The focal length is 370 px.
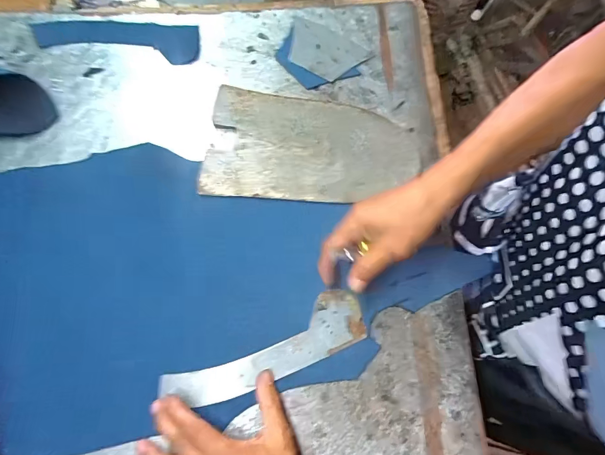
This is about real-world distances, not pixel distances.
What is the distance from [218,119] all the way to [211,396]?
1.052 ft

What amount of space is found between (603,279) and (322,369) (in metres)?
0.257

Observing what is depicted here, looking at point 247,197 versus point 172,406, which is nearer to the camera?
point 172,406

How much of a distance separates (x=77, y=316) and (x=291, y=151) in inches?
12.08

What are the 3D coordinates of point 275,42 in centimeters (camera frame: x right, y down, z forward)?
(-3.7, -25.8, 51.8)

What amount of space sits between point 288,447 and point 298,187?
271 millimetres

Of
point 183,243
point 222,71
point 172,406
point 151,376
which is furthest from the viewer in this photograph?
point 222,71

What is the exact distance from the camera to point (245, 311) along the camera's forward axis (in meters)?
0.413

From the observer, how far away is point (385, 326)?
0.408 metres

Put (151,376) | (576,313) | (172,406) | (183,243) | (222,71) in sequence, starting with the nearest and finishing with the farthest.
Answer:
(576,313)
(172,406)
(151,376)
(183,243)
(222,71)

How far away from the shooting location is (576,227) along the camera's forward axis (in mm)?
285

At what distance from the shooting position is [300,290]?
421 millimetres

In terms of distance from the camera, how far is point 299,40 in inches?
20.07

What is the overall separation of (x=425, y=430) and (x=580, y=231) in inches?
9.41

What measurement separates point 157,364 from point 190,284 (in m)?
0.088

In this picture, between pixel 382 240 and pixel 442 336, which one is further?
pixel 442 336

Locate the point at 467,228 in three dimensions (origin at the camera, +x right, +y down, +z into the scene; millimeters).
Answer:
(243, 2, 546)

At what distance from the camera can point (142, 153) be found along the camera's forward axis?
1.456ft

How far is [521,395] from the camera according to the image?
17.27 inches

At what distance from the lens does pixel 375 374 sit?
1.287 ft

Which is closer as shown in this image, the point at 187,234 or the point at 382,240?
the point at 382,240

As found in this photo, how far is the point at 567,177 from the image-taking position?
11.79 inches

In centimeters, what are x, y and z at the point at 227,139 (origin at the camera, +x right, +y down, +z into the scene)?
(-9.3, -11.0, 46.4)
